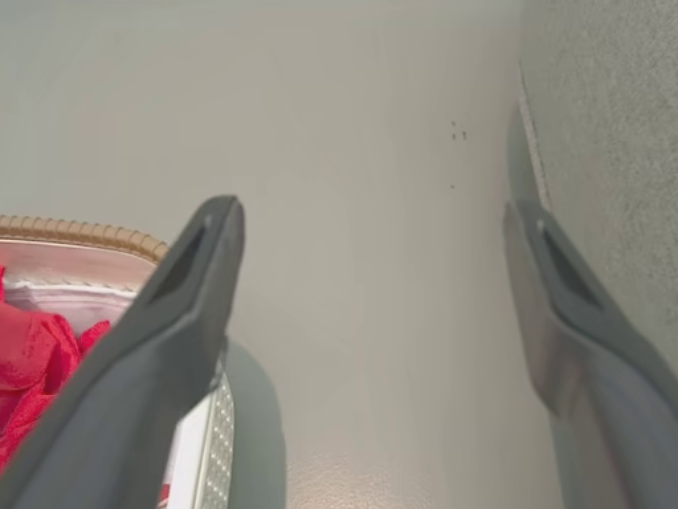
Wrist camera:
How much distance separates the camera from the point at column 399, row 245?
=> 49.2 centimeters.
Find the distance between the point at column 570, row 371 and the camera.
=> 8.3 centimeters.
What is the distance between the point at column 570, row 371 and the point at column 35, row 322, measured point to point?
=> 30.4 centimeters.
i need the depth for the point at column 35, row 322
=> 32.9 centimeters.
